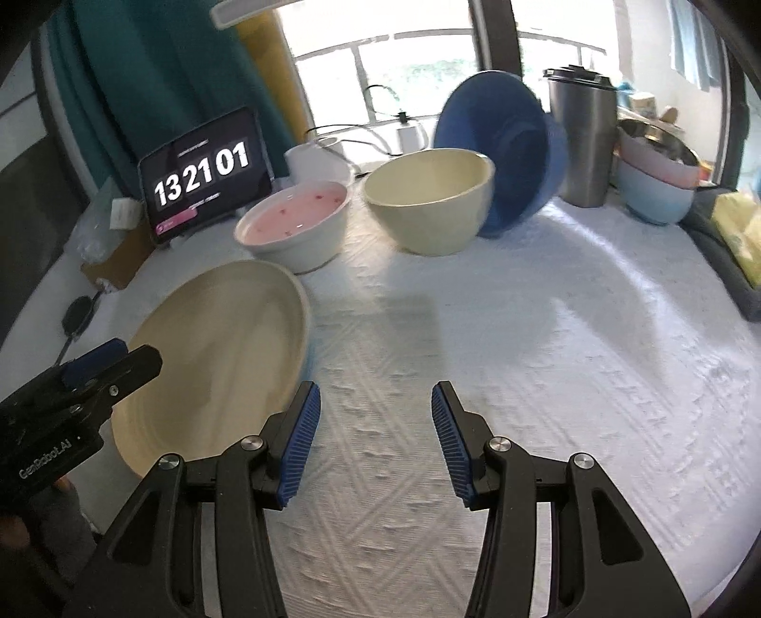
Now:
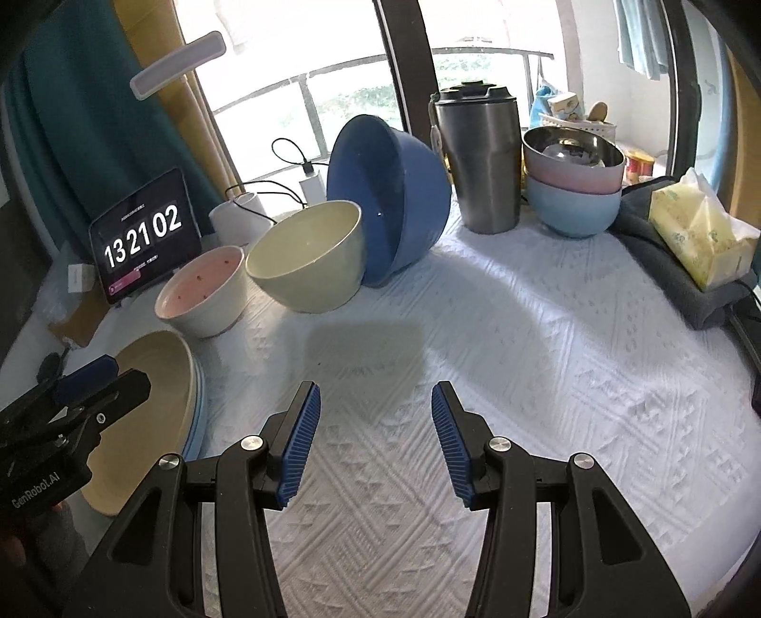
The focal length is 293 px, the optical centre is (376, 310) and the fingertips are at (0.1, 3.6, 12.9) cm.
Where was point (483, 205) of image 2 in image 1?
[581, 180]
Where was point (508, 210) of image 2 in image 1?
[601, 188]
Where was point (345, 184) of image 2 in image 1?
[456, 136]
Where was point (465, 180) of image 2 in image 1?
[569, 154]
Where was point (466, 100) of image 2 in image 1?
[578, 81]
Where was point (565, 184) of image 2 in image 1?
[656, 174]
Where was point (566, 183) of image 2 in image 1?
[657, 173]
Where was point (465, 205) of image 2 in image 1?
[565, 177]
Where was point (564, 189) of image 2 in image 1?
[655, 178]
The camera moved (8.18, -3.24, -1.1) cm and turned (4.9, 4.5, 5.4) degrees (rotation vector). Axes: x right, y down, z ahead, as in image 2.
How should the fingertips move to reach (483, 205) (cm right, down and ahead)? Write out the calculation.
In image 1: (581, 180)
Lens distortion: too large to triangulate
Depth by eye: about 28.6 cm
Right of the camera: about 11.5 cm
Down from the camera: about -11.3 cm
From the fingertips = (right, down, depth) - fingertips = (11.5, -11.3, 28.6) - (0.1, 3.6, 12.9) = (11.4, -14.9, 15.7) cm
Between the fingers? no
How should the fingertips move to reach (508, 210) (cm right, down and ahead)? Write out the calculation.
In image 1: (601, 188)
Lens distortion: too large to triangulate
Depth by eye: about 28.5 cm
Right of the camera: about 14.4 cm
Down from the camera: about -11.0 cm
From the fingertips = (right, down, depth) - fingertips = (14.4, -11.0, 28.5) - (0.1, 3.6, 12.9) = (14.3, -14.6, 15.6) cm
Between the fingers? no
